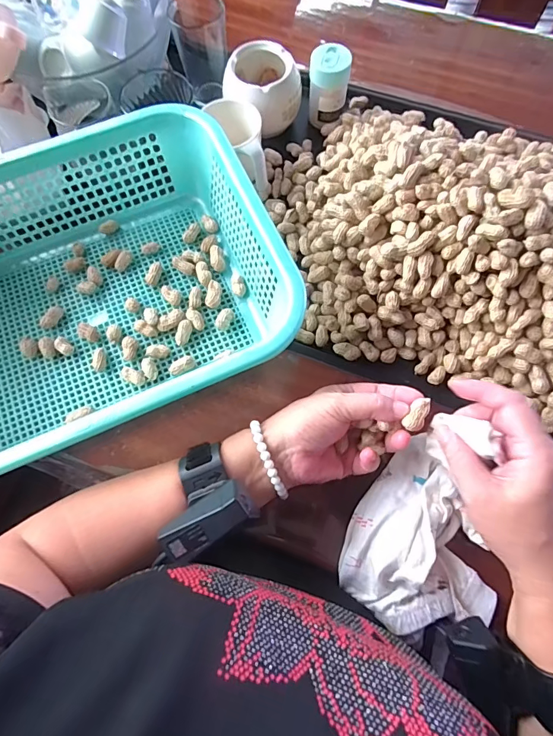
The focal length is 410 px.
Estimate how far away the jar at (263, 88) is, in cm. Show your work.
Edge pixels: (263, 40), (263, 138)
Real size ≈ 12.7 cm
Size in pixels = 138 − 40 = 98 px
Distance from the camera = focal length × real size / size in pixels = 410 × 12.7 / 98 = 53.1 cm
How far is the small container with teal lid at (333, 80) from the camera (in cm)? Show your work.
Edge pixels: (328, 42), (320, 129)
Real size ≈ 11.1 cm
Size in pixels = √((328 − 320)² + (129 − 42)²) = 87 px
Distance from the camera = focal length × real size / size in pixels = 410 × 11.1 / 87 = 52.3 cm
